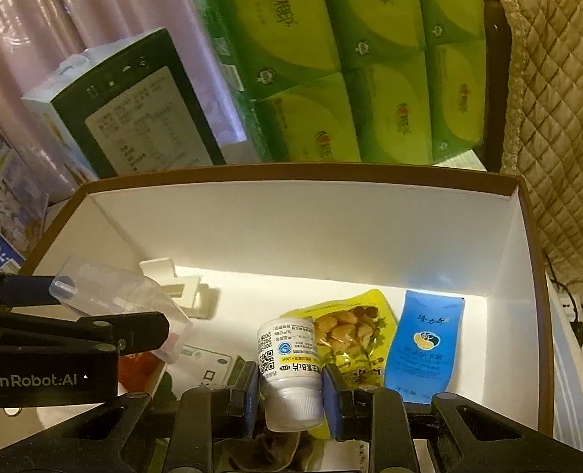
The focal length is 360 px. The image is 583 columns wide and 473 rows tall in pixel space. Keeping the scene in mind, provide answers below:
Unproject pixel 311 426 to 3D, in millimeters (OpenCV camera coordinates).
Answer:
(7, 69, 118)

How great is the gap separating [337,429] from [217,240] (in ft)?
0.732

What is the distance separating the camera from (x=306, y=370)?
127 millimetres

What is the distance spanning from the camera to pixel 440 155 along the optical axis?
1.197 feet

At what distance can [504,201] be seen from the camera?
179 millimetres

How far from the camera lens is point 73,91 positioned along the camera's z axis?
24.8 cm

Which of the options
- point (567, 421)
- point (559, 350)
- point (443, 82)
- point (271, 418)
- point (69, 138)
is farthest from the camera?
point (443, 82)

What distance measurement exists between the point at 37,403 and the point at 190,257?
25.2 cm

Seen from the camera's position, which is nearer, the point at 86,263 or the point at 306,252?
the point at 86,263

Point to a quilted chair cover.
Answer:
(582, 111)

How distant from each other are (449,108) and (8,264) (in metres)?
0.570

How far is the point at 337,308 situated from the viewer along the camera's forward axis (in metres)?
0.262

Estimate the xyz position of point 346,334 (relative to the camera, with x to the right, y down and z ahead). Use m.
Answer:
(0.037, 0.066, 0.238)

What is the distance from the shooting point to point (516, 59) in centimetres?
32.4

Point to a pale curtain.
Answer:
[1, 23]

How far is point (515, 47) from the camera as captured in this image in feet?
1.030

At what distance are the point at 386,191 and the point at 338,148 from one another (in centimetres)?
12.4

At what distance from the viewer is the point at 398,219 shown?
0.220 m

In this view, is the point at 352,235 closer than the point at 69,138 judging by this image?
Yes
